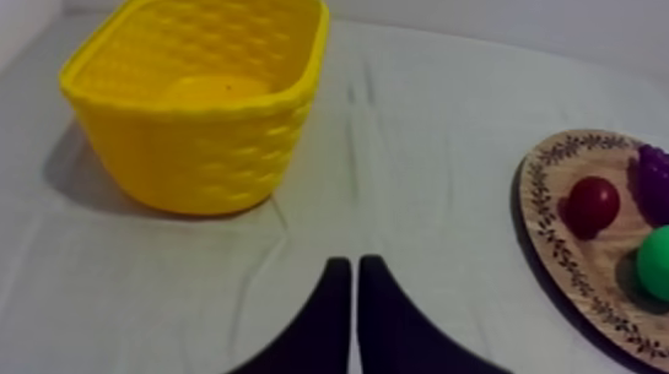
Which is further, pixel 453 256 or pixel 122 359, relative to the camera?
pixel 453 256

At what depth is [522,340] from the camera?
12.50 inches

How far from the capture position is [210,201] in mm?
368

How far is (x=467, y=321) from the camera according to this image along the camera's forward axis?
1.081ft

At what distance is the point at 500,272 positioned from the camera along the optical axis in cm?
36.8

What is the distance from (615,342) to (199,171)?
34.4cm

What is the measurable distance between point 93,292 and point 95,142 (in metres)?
0.115

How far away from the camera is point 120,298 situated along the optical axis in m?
0.319

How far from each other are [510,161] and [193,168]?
1.074ft

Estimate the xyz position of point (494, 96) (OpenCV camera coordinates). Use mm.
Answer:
(207, -119, 588)

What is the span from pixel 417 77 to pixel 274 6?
0.717 ft

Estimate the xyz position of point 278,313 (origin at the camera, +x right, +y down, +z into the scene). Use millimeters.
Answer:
(-40, 89, 325)

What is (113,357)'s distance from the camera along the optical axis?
0.281 metres

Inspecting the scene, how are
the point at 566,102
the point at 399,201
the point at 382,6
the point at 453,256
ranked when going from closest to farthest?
the point at 453,256
the point at 399,201
the point at 566,102
the point at 382,6

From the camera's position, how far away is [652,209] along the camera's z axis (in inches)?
16.88

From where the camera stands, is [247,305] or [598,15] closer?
[247,305]

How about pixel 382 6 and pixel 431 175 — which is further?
pixel 382 6

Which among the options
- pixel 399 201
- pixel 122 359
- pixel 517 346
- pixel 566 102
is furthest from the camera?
pixel 566 102

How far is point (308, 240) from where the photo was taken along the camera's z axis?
0.380 m

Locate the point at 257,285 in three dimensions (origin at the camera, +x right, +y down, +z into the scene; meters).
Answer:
(-0.057, 0.072, 0.342)

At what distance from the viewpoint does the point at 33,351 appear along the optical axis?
0.893ft

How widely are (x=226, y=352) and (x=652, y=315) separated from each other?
34.8cm

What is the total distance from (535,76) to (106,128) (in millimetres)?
583
